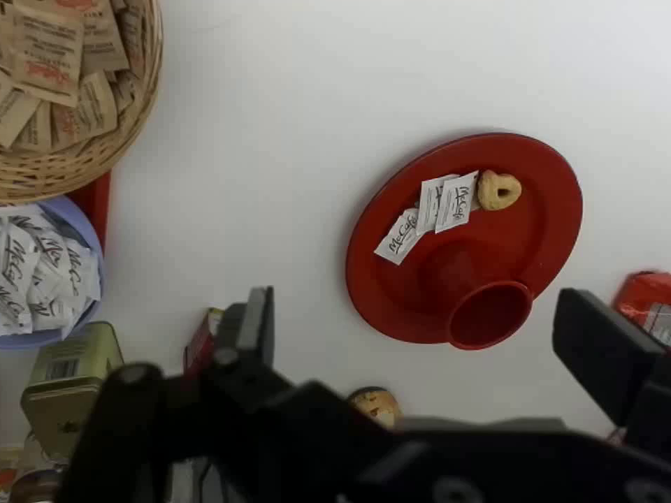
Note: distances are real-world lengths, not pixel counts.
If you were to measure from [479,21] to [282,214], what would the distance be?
23.8cm

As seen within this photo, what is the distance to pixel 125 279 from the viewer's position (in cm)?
49.0

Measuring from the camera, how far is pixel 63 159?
1.153 feet

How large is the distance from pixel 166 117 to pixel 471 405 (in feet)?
1.773

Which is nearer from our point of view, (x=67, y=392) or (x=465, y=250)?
(x=67, y=392)

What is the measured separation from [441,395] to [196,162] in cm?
44.4

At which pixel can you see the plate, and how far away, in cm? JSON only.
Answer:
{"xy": [549, 200], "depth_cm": 53.7}

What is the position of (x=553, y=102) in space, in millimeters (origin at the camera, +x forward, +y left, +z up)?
(486, -202, 139)

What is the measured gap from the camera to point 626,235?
0.595 m

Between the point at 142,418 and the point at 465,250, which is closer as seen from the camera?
the point at 142,418

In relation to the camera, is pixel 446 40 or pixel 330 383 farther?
pixel 330 383

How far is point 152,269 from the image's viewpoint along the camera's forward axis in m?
0.491

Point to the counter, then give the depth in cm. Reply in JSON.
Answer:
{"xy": [245, 140], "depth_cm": 44.2}

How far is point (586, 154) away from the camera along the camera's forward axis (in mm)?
525

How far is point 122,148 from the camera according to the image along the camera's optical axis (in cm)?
35.5

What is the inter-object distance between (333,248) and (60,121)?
27.0cm

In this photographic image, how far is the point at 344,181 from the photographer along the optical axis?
1.586 ft

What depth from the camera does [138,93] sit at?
1.123ft

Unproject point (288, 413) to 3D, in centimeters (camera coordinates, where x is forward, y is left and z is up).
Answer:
(9.1, 0.8, -2.9)
